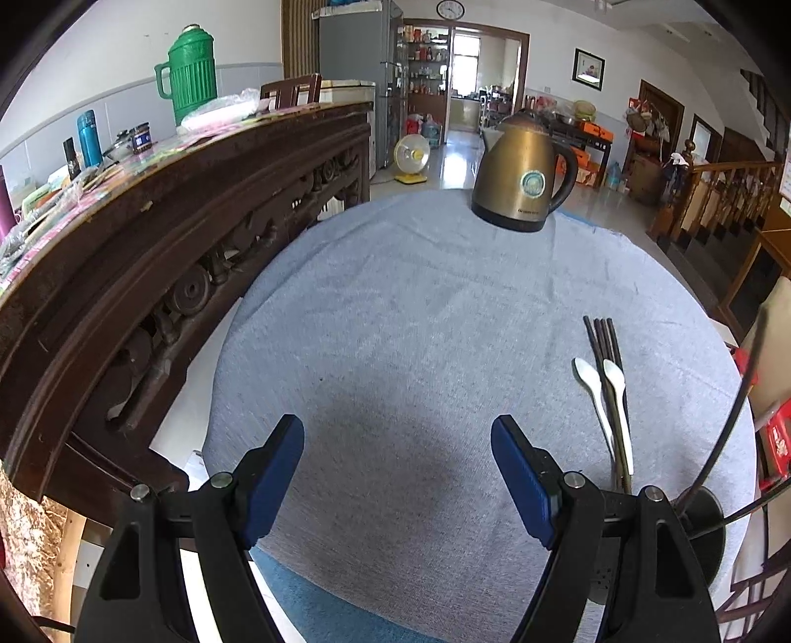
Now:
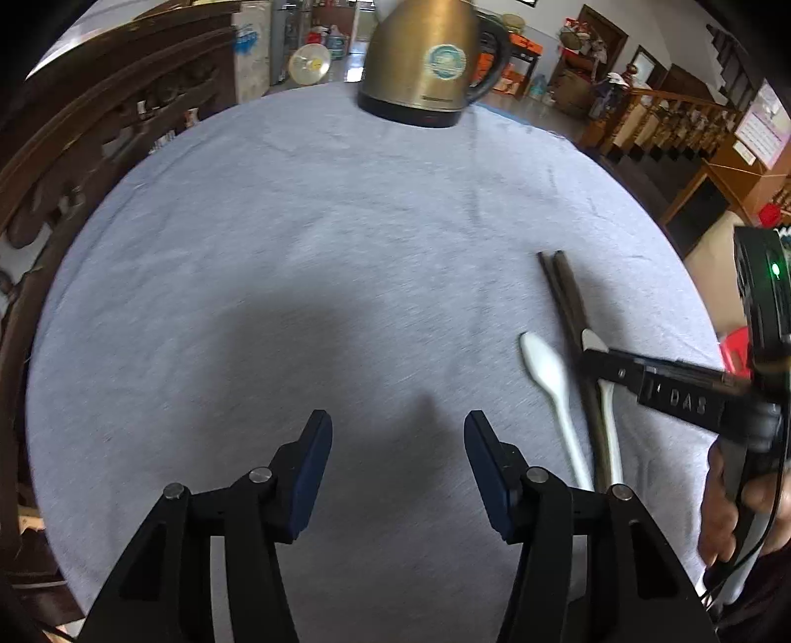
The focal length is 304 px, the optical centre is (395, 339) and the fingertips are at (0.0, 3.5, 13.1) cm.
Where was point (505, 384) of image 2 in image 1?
[563, 381]
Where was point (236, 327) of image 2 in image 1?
[418, 335]
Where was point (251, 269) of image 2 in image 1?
[424, 308]
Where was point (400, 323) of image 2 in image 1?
[508, 345]
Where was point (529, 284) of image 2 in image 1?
[581, 334]
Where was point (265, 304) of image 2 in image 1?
[435, 327]
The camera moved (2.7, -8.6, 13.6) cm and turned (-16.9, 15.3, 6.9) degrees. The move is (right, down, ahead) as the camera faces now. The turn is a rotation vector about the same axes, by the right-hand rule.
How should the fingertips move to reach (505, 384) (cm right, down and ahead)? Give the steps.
In image 1: (563, 381)
Lens distortion: noticeable, but triangulation still works here
With the camera's turn undone = (563, 381) rotated by (16.9, -15.3, -6.9) degrees = (468, 277)
Parallax in y = 277 - 384 = -107 px
Pixels from centre = 277 - 339 = -62 px
Depth = (focal length * move down - pixels from centre * move ahead) / parallax = (304 * (-8.6) - (-62) * 13.6) / (-107) = (-2614.4 - (-843.2)) / (-107) = -1771.2 / (-107) = 16.6 cm
Right of the camera ~ 6.3 cm
Down from the camera ~ 2.5 cm
Offset = (right, down, depth) - fingertips = (6.3, 2.5, 16.6) - (0.0, 3.5, 13.1) = (6.3, -1.0, 3.5) cm
Between the fingers? no
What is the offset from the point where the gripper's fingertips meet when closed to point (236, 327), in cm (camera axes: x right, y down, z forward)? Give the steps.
In image 1: (418, 335)
Lens distortion: too large to triangulate
Depth ~ 15.5 cm
Right of the camera ~ -9.0 cm
Down from the camera ~ -0.7 cm
Offset = (right, down, depth) - fingertips = (-9.0, -0.7, 15.5) - (0.0, 3.5, 13.1) = (-9.0, -4.2, 2.4) cm
Between the fingers? no
